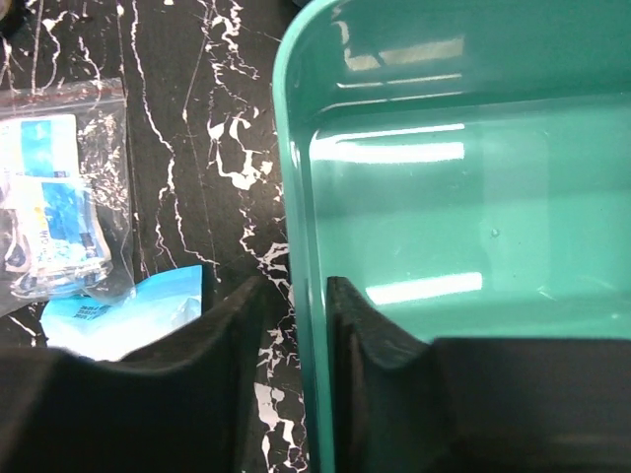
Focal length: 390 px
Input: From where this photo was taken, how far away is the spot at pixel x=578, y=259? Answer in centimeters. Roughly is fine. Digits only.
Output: 22
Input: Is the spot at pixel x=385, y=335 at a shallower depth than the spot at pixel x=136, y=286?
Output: yes
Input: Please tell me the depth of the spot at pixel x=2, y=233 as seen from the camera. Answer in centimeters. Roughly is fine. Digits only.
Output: 21
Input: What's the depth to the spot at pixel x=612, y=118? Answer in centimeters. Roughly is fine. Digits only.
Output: 21
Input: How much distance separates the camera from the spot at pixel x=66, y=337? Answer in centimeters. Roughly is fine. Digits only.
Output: 20
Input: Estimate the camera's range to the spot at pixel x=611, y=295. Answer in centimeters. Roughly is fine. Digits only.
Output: 22
